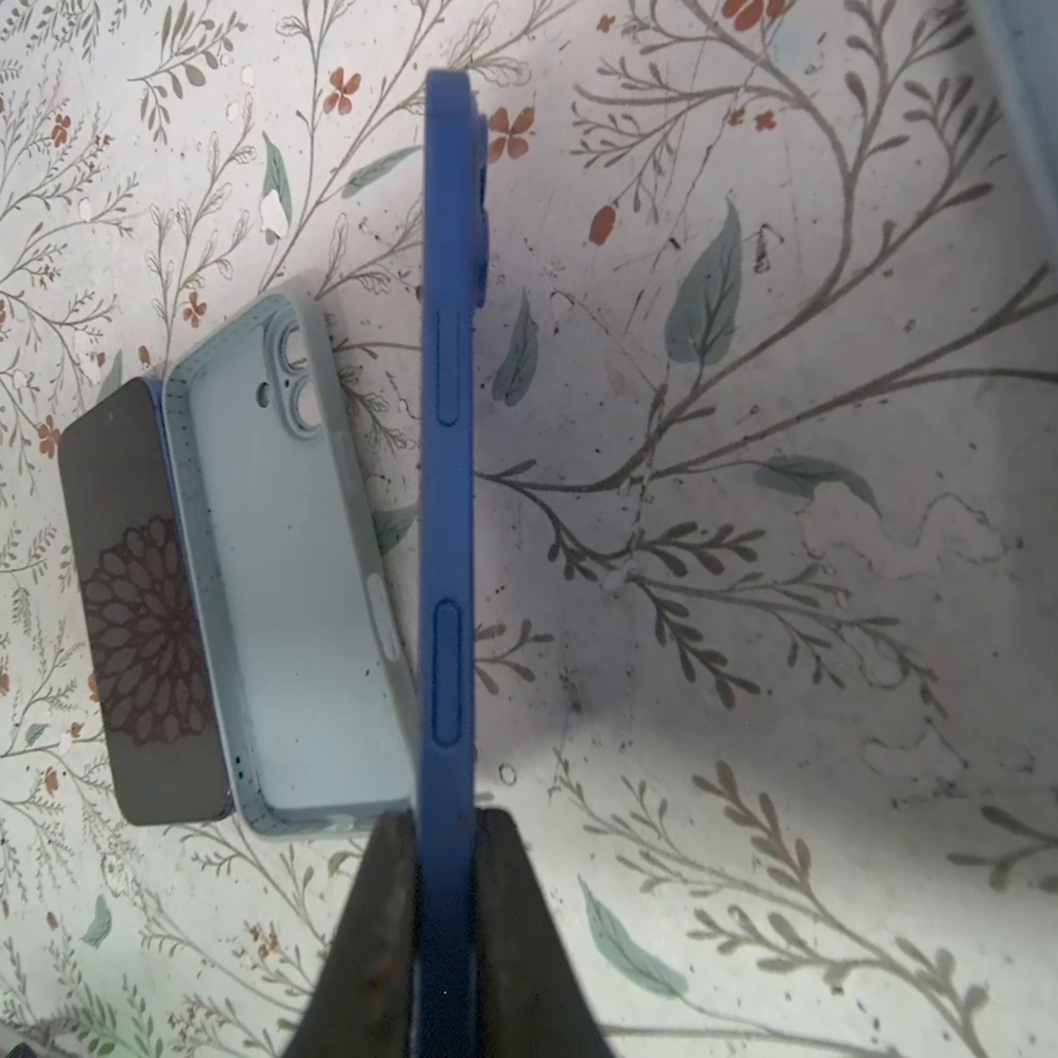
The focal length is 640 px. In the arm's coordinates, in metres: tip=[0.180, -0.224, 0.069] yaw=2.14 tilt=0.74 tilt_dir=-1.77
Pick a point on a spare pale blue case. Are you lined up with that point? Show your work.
Spare pale blue case: at (290, 595)
Where the gripper would land if it went straight down: (592, 717)
Gap right in the image ≈ -0.097 m
Gap up in the image ≈ 0.018 m
Image right, in the arm's axes = (cos(yaw), sin(yaw)) = (cos(2.14), sin(2.14)) = (-0.539, 0.842)
Image up, in the arm's axes = (-sin(yaw), cos(yaw)) = (-0.842, -0.539)
Move = gap right × image right + gap up × image up = -0.097 × (-0.539, 0.842) + 0.018 × (-0.842, -0.539) = (0.037, -0.091) m
Target = tip + move = (0.180, -0.224) + (0.037, -0.091) = (0.217, -0.315) m
Distance to move = √(0.037² + (-0.091)²) = 0.098 m
Lined up (within 0.02 m)? 0.098 ≥ 0.02, so no
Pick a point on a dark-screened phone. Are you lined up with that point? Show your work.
Dark-screened phone: at (146, 606)
Where the gripper would land if it went straight down: (592, 717)
Gap right in the image ≈ -0.162 m
Gap up in the image ≈ 0.011 m
Image right, in the arm's axes = (cos(yaw), sin(yaw)) = (cos(2.14), sin(2.14)) = (-0.539, 0.842)
Image up, in the arm's axes = (-sin(yaw), cos(yaw)) = (-0.842, -0.539)
Move = gap right × image right + gap up × image up = -0.162 × (-0.539, 0.842) + 0.011 × (-0.842, -0.539) = (0.078, -0.142) m
Target = tip + move = (0.180, -0.224) + (0.078, -0.142) = (0.258, -0.366) m
Distance to move = √(0.078² + (-0.142)²) = 0.162 m
Lined up (within 0.02 m)? 0.162 ≥ 0.02, so no
